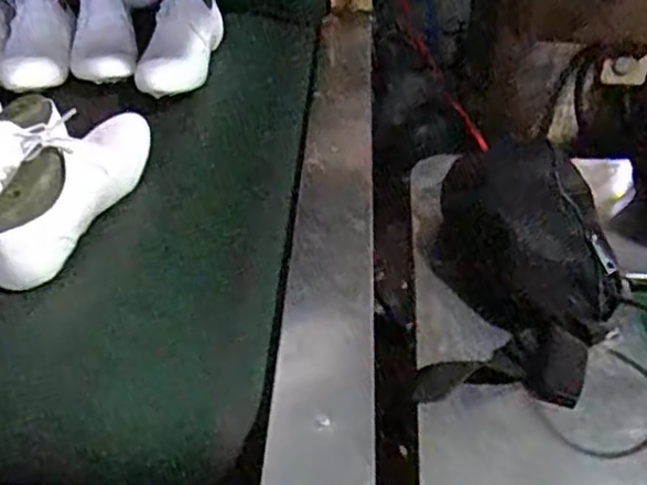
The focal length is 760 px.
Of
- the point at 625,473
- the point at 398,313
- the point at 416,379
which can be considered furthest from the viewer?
the point at 398,313

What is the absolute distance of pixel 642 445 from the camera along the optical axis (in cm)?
59.8

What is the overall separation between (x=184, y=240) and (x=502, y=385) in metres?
0.356

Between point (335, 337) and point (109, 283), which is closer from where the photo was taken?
point (335, 337)

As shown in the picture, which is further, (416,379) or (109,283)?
(109,283)

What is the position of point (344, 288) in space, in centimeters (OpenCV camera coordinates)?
(1.9, 4.2, 70.2)

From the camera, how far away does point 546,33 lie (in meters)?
1.413

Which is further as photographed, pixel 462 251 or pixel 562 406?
pixel 462 251

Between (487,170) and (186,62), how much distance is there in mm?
464

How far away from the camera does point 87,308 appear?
0.756 metres

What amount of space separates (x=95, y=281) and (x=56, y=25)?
0.605 metres

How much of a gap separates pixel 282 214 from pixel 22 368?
312 mm

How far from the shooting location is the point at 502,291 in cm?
70.2

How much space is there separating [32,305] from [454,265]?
1.392 feet

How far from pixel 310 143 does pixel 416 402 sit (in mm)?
403

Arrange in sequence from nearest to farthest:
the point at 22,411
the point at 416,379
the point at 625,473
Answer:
the point at 625,473 → the point at 416,379 → the point at 22,411

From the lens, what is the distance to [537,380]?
2.098 feet

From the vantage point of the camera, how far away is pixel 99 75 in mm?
1055

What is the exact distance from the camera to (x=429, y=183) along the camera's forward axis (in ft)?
2.850

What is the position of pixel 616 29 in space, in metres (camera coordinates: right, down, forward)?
(0.529, -0.385, 1.375)

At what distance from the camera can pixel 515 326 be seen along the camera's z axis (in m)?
0.676

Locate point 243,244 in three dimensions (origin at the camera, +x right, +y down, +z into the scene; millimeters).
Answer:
(-84, 2, 785)

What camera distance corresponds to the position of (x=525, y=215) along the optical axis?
73.9 cm
